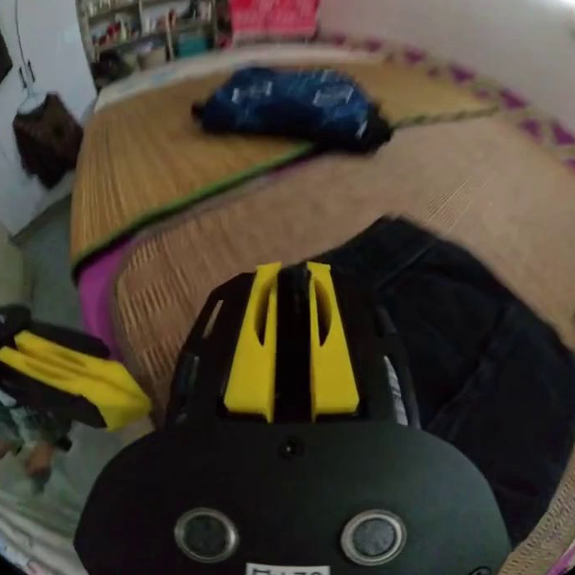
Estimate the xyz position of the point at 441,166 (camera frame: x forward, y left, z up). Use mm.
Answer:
(305, -257, 197)

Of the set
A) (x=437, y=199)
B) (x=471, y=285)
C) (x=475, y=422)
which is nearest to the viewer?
(x=475, y=422)

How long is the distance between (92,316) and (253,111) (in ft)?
1.17

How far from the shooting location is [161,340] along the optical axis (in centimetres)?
16.9

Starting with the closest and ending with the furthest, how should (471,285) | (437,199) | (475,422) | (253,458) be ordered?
(253,458) < (475,422) < (471,285) < (437,199)

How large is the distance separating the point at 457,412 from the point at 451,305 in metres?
0.09

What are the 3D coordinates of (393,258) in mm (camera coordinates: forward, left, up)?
(204, -100, 27)

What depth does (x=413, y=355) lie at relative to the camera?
0.16 m

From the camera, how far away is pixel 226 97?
0.31m

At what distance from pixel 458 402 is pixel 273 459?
0.536 ft

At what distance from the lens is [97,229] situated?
0.22 meters

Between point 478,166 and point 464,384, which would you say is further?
point 478,166

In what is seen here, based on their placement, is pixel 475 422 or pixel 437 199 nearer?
pixel 475 422

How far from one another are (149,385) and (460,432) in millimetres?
230

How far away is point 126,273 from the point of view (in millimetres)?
196

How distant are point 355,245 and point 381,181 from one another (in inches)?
5.21

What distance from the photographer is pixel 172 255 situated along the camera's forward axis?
0.21 m

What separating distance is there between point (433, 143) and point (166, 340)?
1.749 feet

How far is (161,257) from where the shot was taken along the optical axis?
20.6 cm

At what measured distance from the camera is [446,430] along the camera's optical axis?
12.5 centimetres

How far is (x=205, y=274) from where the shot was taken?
19.8 cm

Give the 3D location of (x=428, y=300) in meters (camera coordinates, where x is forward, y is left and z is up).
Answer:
(0.179, -0.121, -0.013)

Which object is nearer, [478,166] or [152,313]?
[152,313]
